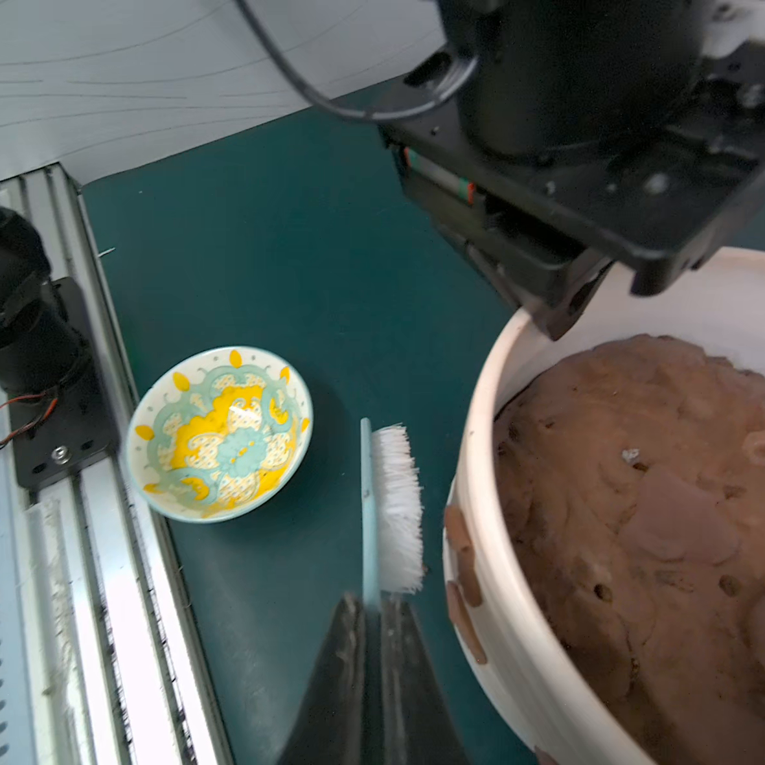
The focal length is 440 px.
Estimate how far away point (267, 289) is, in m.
0.44
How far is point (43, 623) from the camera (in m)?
0.29
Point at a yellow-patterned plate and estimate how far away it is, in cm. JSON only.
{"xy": [217, 435], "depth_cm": 35.0}
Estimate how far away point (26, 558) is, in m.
0.31
